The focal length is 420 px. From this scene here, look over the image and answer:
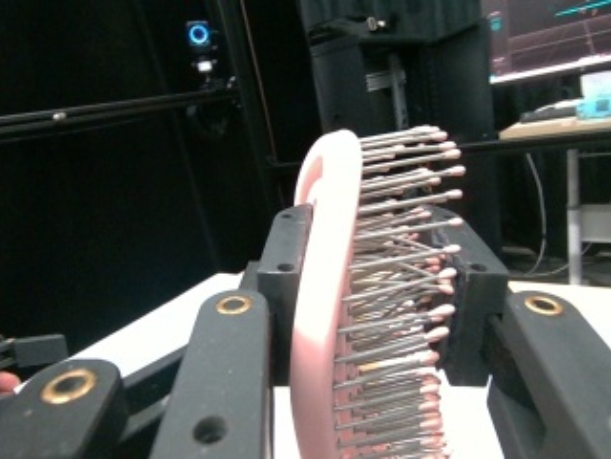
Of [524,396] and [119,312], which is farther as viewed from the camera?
[119,312]

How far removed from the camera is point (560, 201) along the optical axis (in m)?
1.55

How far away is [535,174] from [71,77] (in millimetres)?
1615

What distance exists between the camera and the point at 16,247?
3.568ft

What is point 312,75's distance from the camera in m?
1.46

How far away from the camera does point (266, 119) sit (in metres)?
1.59

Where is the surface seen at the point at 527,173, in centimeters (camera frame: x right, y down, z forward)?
(88.8, -22.5, 159.7)

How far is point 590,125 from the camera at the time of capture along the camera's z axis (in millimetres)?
1006

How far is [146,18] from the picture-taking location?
1.36m

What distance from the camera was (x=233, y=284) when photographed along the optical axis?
0.70 metres

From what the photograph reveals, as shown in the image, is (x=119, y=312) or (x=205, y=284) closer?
(x=205, y=284)

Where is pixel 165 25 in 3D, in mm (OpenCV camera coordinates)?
(-466, -679, 1408)

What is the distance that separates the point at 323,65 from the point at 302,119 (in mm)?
291

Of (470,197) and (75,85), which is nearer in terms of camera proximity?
(75,85)

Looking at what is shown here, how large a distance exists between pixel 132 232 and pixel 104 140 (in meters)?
0.29

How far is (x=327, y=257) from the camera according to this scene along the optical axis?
7.8 centimetres

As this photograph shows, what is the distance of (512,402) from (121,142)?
1388 millimetres
